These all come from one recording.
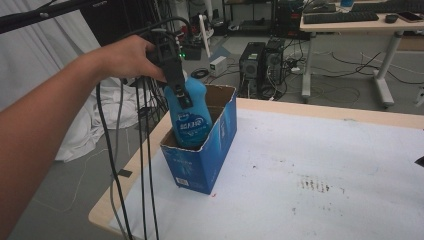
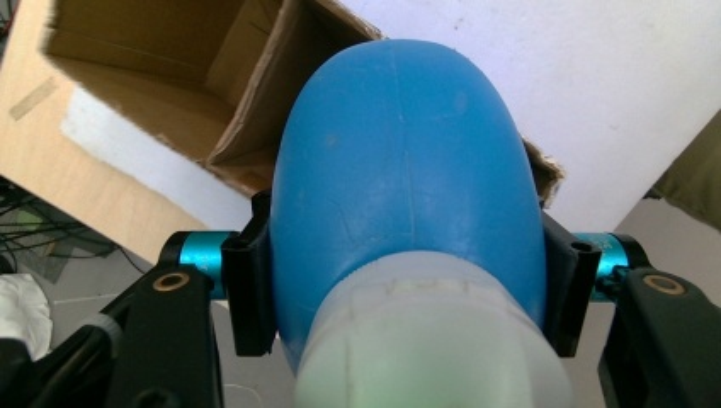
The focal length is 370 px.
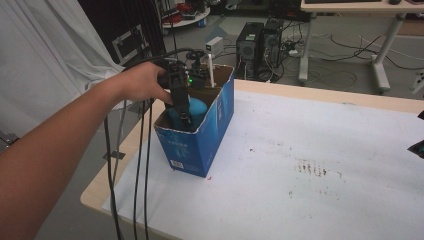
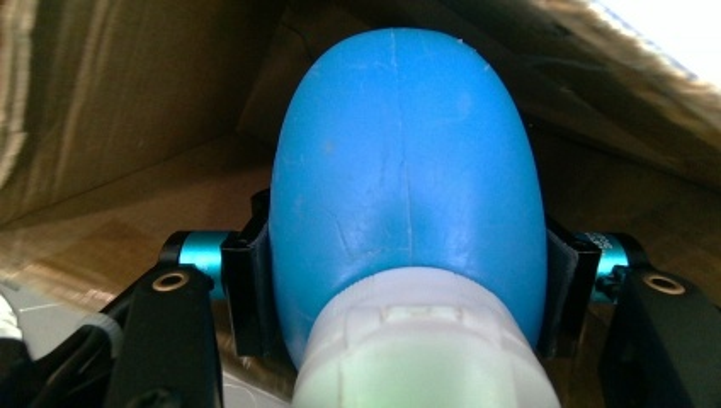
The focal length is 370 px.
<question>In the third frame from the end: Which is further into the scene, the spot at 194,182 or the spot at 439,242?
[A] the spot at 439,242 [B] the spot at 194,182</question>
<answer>[B] the spot at 194,182</answer>
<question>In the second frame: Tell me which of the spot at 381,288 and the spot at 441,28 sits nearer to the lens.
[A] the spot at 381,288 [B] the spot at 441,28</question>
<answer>[A] the spot at 381,288</answer>
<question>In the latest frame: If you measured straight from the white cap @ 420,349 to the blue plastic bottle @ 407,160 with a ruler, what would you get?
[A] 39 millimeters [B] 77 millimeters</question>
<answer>[A] 39 millimeters</answer>
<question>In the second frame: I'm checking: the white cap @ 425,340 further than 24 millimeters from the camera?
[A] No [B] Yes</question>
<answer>[B] Yes</answer>
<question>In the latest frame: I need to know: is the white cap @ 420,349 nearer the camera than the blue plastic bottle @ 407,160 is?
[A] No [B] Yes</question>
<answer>[B] Yes</answer>
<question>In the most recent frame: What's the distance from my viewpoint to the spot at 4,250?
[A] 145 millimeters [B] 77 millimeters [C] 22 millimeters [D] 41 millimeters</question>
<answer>[B] 77 millimeters</answer>
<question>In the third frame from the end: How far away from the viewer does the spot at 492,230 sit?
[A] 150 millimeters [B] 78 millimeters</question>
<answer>[B] 78 millimeters</answer>
